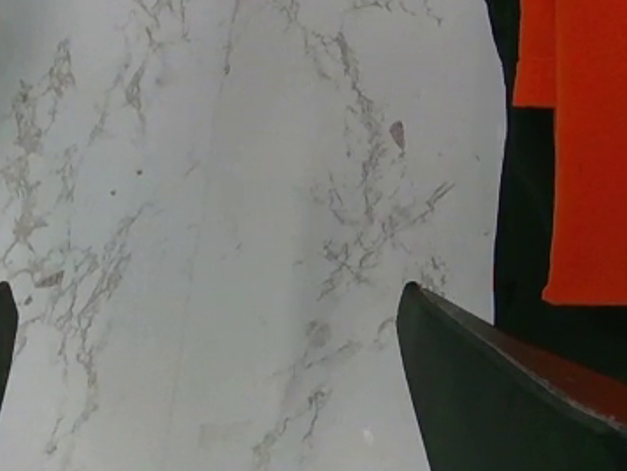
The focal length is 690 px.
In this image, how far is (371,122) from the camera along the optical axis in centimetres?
35.7

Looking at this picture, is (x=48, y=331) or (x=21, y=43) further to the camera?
(x=21, y=43)

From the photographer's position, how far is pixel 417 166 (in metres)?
0.34

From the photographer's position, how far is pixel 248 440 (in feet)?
1.11

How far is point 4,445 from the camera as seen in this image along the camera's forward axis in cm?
40.7

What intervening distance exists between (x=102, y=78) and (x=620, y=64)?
0.33 m

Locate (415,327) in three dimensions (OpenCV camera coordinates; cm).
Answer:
(2.0, 1.9, 14.6)

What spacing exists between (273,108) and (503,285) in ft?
0.57

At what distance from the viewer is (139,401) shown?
0.37m

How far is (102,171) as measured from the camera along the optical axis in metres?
0.43

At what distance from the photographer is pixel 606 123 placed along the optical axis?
23.6 centimetres

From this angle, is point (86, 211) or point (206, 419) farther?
point (86, 211)

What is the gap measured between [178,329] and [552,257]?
0.21 meters

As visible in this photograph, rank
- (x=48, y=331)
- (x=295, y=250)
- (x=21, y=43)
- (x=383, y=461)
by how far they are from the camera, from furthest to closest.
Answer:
(x=21, y=43), (x=48, y=331), (x=295, y=250), (x=383, y=461)

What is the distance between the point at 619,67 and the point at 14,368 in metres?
0.37

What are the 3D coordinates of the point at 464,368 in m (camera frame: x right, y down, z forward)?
(0.024, 0.022, 0.119)

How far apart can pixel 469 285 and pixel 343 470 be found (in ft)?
0.33

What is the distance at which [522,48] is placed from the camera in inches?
10.58

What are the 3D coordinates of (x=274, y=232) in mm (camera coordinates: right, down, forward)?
(-21, -2, 364)

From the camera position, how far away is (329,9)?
0.39 m

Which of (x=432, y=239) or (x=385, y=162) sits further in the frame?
(x=385, y=162)

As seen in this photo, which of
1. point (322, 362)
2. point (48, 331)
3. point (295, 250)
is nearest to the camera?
point (322, 362)

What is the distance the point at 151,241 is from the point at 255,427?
0.417 feet
